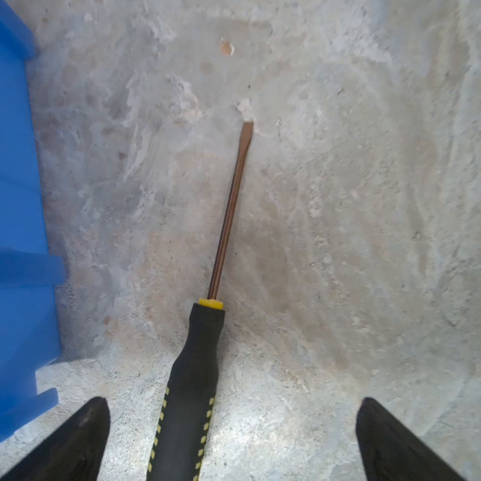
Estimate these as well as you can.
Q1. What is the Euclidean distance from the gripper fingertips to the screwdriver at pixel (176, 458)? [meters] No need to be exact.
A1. approximately 0.06 m

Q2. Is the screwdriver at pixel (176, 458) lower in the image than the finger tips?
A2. yes

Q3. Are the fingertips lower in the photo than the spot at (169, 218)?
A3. yes

